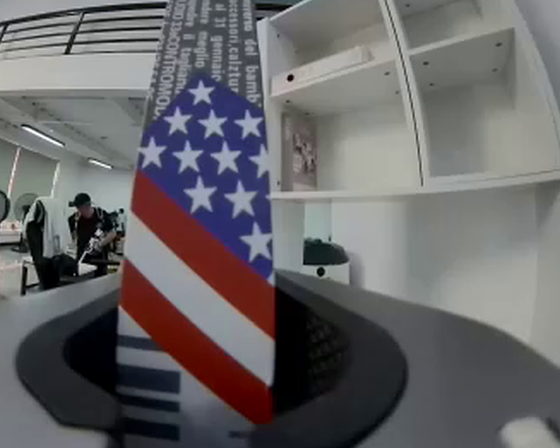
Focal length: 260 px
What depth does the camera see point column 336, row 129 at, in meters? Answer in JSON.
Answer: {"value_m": 0.885}
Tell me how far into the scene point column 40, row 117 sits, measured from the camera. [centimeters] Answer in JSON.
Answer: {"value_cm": 278.1}
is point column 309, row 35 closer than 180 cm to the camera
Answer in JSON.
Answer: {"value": true}
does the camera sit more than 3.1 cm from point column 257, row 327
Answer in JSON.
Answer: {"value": true}
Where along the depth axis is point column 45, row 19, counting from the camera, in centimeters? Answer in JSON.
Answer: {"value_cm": 178.1}
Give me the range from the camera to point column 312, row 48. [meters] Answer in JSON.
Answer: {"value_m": 0.890}
